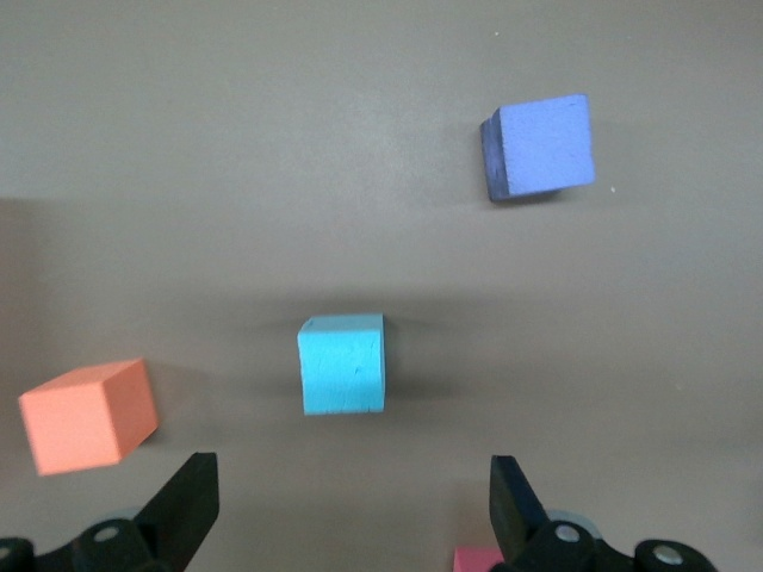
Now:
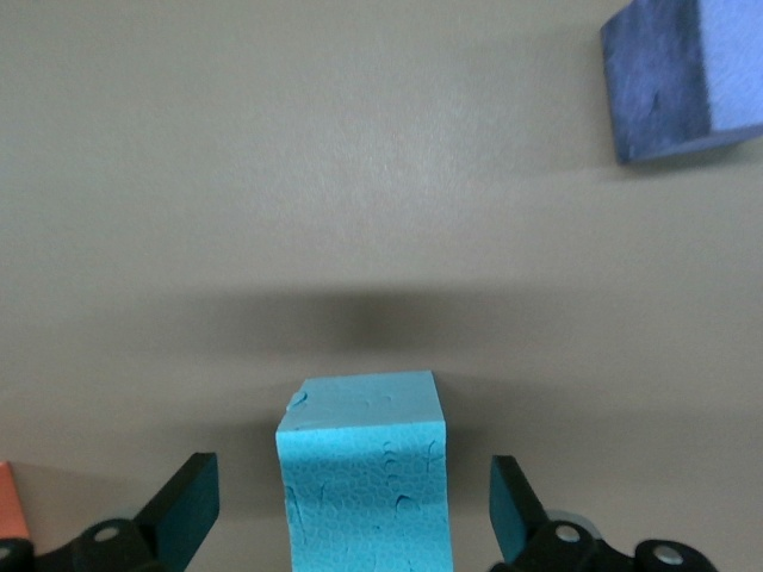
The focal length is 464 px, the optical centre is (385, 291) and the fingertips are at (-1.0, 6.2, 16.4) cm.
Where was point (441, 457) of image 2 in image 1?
[377, 348]
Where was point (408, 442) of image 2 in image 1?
[361, 341]
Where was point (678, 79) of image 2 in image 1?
[501, 165]
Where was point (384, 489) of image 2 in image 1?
[349, 364]
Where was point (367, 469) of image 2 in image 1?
[341, 354]
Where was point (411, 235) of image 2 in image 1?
[372, 236]
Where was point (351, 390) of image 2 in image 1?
[336, 320]
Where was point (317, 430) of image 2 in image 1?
[317, 334]
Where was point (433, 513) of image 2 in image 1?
[373, 377]
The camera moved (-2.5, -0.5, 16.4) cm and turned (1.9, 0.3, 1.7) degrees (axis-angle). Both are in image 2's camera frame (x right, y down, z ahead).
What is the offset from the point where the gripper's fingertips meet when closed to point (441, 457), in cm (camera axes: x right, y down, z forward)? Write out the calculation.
Same point in image 1: (377, 348)
Lens distortion: small
Corrected for the turn = (377, 348) rotated by (-1.9, -0.3, -1.7) degrees = (376, 364)
Disparity in y = 364 - 457 = -93 px
Pixels from centre = 364 - 291 = 73 px
Depth = (focal length * move down - pixels from centre * move ahead) / disparity = (464 * (-0.5) - 73 * 16.4) / (-93) = (-232 - 1197.2) / (-93) = -1429.2 / (-93) = 15.4 cm
Right of the camera = (x - centre x) * depth / focal length = (441 - 385) * 15.4 / 464 = 1.9 cm
Down from the camera = (y - centre y) * depth / focal length = (457 - 291) * 15.4 / 464 = 5.5 cm
From the fingertips = (right, down, depth) - fingertips = (1.9, 5.5, 15.4) - (-1.0, 6.2, 16.4) = (2.9, -0.7, -1.0) cm
Would the fingertips close on that exact spot? maybe
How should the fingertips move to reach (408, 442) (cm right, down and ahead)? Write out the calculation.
Same point in image 1: (361, 341)
Lens distortion: small
Corrected for the turn = (361, 341) rotated by (-1.9, -0.3, -1.7) degrees = (360, 357)
Disparity in y = 357 - 442 = -85 px
Pixels from centre = 357 - 291 = 66 px
Depth = (focal length * move down - pixels from centre * move ahead) / disparity = (464 * (-0.5) - 66 * 16.4) / (-85) = (-232 - 1082.4) / (-85) = -1314.4 / (-85) = 15.5 cm
Right of the camera = (x - centre x) * depth / focal length = (408 - 385) * 15.5 / 464 = 0.8 cm
Down from the camera = (y - centre y) * depth / focal length = (442 - 291) * 15.5 / 464 = 5.0 cm
From the fingertips = (right, down, depth) - fingertips = (0.8, 5.0, 15.5) - (-1.0, 6.2, 16.4) = (1.8, -1.2, -0.9) cm
Would the fingertips close on that exact spot? maybe
